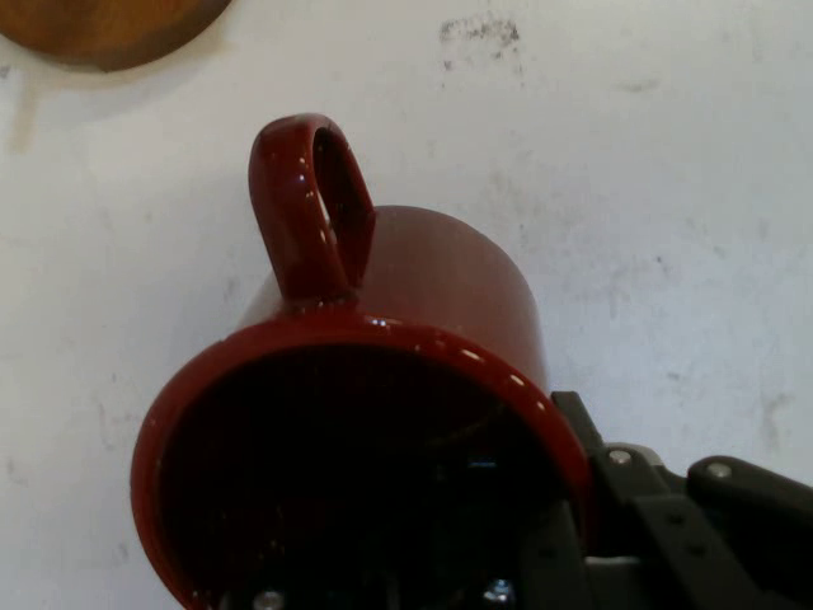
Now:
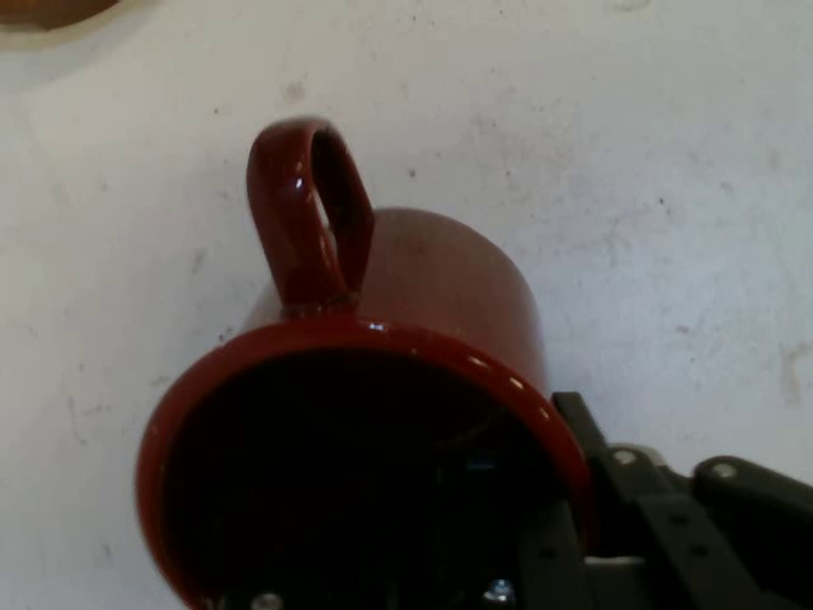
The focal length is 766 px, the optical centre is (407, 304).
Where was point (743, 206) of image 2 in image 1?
[732, 269]
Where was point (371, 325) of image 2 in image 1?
moved
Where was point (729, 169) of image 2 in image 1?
[721, 235]
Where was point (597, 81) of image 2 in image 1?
[605, 151]
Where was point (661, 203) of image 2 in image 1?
[658, 262]
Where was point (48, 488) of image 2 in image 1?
[72, 491]
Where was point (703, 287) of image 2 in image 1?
[693, 339]
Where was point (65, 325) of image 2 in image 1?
[101, 340]
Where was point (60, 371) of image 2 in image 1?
[92, 382]
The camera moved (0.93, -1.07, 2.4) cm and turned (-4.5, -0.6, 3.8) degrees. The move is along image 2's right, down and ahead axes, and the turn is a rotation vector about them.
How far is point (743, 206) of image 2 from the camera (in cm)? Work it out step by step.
In image 1: (732, 269)
Lens distortion: small
Corrected for the turn = (732, 269) rotated by (4.5, 0.6, -3.8) degrees = (739, 186)
Shift in y = 186 - 206 = -20 px
Pixels from centre = 186 - 304 = -118 px
Depth = (focal length * move down - pixels from centre * move ahead) / shift = (766 * (-1.07) - (-118) * 2.4) / (-20) = (-819.62 - (-283.2)) / (-20) = -536.42 / (-20) = 26.8 cm
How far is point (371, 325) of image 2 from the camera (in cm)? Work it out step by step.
In image 1: it moved, so can't triangulate
Estimated depth ≈ 12.5 cm
